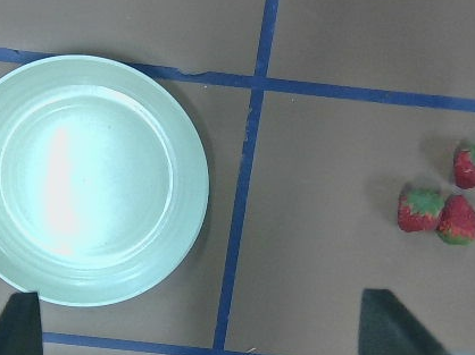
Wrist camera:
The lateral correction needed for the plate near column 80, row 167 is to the left.
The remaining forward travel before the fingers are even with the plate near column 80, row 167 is 26.4 cm.
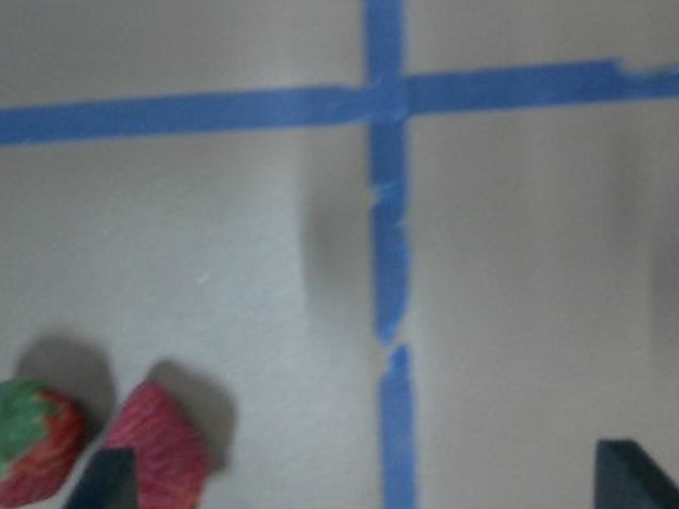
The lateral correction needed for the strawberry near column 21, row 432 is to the left.
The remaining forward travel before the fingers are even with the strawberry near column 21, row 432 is 3.0 cm.
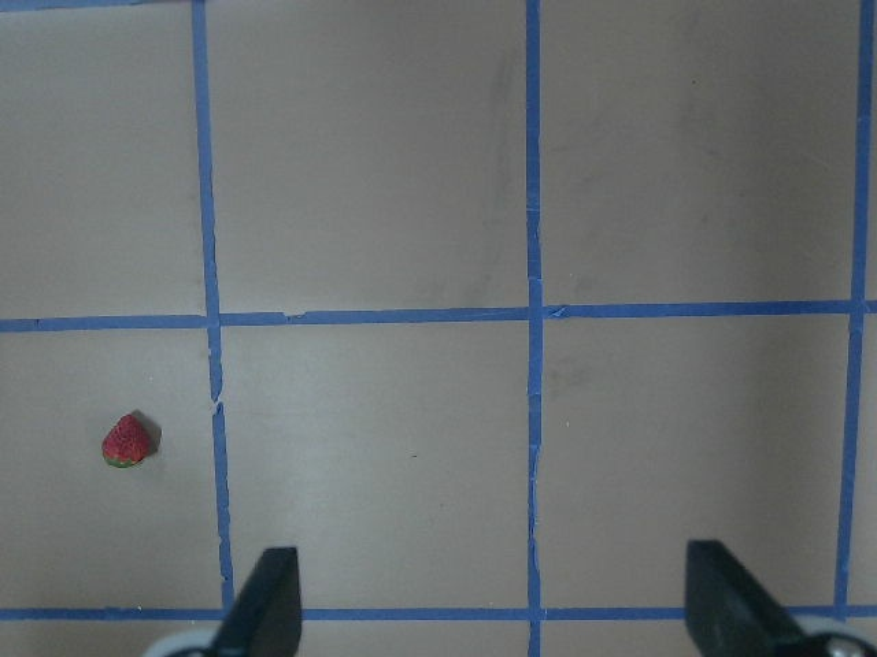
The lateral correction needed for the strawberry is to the left.
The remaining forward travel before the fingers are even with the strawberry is 30.1 cm.
